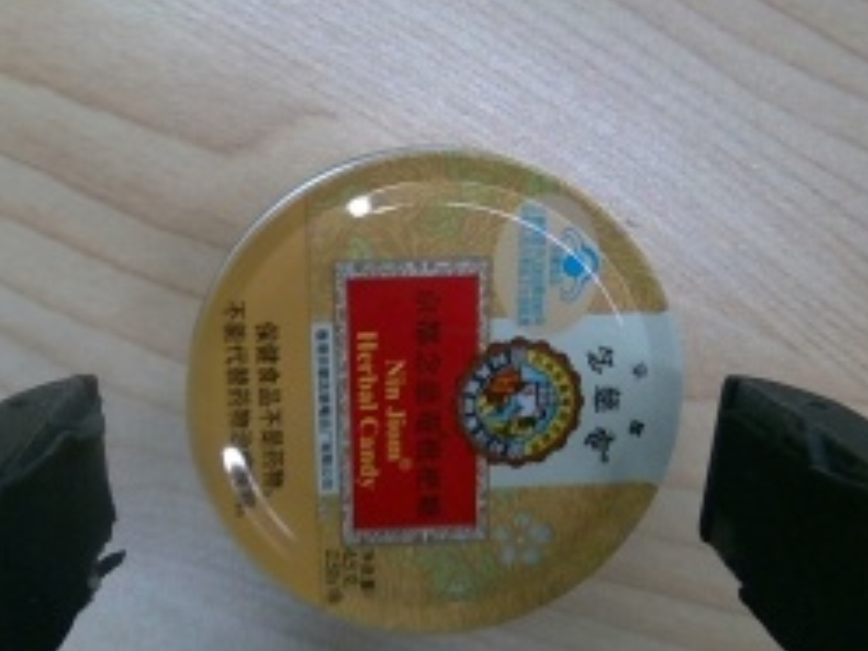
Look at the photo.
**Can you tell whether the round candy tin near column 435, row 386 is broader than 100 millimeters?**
no

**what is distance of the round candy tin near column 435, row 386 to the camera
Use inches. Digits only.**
4.2

